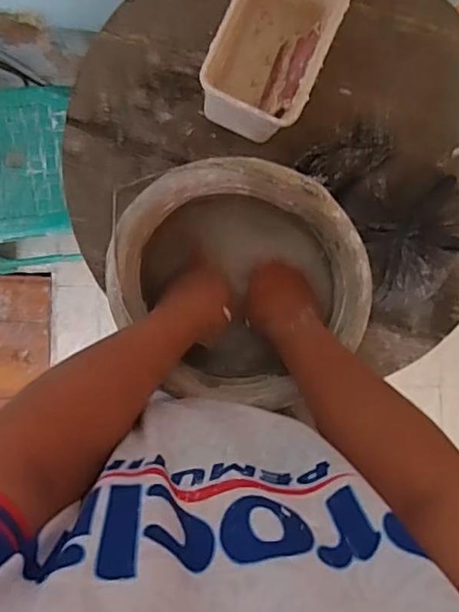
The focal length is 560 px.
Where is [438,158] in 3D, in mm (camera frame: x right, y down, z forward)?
(278, -198, 733)

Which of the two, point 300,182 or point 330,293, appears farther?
point 330,293

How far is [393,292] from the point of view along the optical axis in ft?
2.232

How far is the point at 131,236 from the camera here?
0.539 m

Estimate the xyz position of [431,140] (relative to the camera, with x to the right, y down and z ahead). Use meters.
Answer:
(0.269, -0.221, 0.732)

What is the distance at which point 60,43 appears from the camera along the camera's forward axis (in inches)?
41.95

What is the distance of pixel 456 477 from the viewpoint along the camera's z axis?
372 mm

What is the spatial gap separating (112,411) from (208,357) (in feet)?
0.827

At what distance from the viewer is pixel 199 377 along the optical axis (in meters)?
0.567

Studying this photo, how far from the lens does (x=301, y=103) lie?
0.567m

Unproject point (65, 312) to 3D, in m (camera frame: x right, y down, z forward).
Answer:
(-0.409, 0.016, 1.398)

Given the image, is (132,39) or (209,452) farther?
(132,39)

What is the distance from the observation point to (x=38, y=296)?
1.381 meters

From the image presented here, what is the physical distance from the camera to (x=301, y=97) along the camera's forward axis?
1.869ft

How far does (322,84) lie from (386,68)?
0.298 feet

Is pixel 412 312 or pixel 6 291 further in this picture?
pixel 6 291

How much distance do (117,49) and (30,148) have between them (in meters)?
0.321

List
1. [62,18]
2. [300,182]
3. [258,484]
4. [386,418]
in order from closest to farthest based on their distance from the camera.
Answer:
[258,484] < [386,418] < [300,182] < [62,18]

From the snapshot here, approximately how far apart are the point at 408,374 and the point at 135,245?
3.694ft

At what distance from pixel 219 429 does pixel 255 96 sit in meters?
0.438

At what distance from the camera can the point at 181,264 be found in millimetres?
611

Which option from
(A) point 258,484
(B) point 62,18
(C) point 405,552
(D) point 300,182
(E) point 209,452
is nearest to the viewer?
(C) point 405,552

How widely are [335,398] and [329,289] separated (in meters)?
0.174
